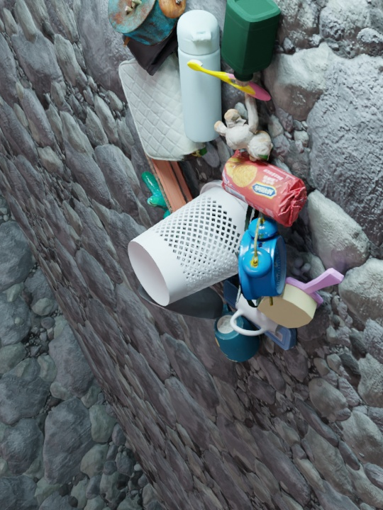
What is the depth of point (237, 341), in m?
1.331
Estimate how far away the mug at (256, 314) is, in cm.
123.9
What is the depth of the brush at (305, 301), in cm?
110.7
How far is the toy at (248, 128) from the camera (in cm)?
101.4
